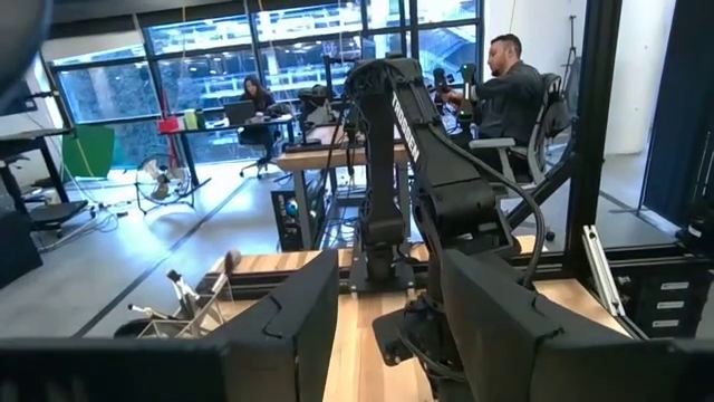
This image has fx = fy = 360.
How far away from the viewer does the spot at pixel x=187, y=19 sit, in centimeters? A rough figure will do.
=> I'd say 408 centimeters.
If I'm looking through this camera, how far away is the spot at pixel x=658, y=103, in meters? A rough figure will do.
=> About 2.48 meters.
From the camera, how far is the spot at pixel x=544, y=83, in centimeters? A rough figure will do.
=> The camera is 209 centimeters from the spot at pixel x=544, y=83.
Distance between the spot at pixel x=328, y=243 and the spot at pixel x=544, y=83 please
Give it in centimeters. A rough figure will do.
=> Approximately 164 centimeters.
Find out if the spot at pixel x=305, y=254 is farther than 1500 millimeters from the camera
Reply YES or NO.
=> NO
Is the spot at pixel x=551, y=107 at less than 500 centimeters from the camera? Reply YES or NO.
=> YES
